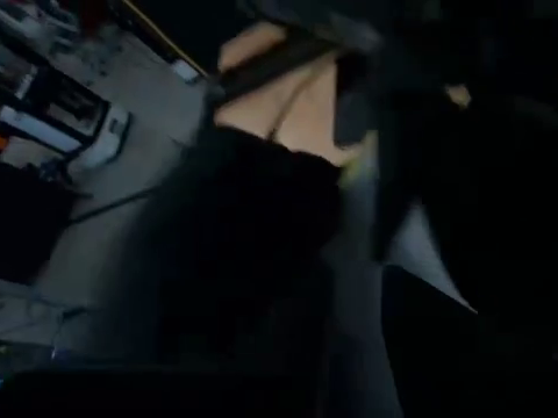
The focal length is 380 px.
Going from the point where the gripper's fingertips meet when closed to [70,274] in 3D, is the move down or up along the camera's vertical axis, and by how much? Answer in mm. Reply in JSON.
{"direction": "down", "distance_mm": 491}

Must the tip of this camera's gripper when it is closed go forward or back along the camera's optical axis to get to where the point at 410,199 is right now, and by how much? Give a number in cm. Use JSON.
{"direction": "forward", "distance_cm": 5.2}

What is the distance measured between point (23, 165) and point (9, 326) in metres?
1.696

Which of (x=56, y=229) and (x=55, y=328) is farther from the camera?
(x=56, y=229)

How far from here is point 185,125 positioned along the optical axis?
291.4 centimetres

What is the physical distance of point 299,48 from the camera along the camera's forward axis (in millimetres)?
612

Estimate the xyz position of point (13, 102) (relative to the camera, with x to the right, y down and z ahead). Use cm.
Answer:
(-202.3, -81.5, 305.9)

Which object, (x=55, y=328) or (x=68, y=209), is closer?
(x=55, y=328)

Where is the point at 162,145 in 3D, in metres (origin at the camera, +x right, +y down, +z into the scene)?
(-0.900, -0.493, 3.025)

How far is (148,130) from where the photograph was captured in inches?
130.37

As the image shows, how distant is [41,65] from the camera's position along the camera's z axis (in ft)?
10.620

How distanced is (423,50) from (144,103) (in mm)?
3845

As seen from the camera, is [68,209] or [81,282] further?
[68,209]

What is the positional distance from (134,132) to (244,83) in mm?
3109

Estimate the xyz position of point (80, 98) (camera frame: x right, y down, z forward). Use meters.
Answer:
(-1.735, -0.979, 3.474)

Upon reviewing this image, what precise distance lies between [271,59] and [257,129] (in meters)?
0.133

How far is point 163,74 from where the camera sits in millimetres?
3664

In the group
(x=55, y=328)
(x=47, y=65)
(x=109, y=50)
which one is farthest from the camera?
(x=109, y=50)

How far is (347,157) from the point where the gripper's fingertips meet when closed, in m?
0.374

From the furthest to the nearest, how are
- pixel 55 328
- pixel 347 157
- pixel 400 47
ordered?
pixel 55 328 → pixel 347 157 → pixel 400 47

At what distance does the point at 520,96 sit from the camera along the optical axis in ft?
0.455

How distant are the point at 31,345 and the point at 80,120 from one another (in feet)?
6.465

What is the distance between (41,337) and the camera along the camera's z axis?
2605 millimetres

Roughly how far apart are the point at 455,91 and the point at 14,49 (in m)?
3.829

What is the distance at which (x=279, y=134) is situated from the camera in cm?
57.5

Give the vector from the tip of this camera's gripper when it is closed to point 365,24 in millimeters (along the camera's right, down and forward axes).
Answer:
(13, -90, 31)

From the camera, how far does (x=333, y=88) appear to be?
540 mm
